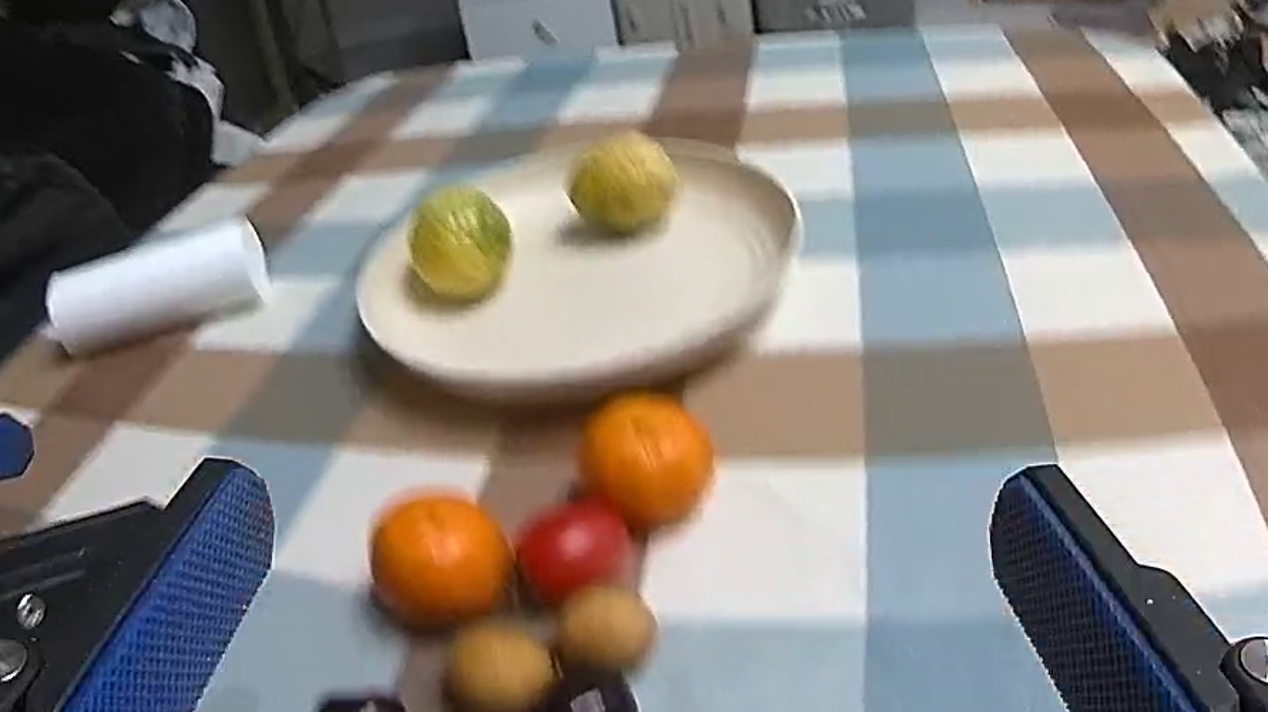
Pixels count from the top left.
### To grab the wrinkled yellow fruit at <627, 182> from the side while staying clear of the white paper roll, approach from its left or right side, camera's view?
Right

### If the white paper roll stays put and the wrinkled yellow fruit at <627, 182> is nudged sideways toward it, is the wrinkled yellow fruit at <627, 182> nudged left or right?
Left

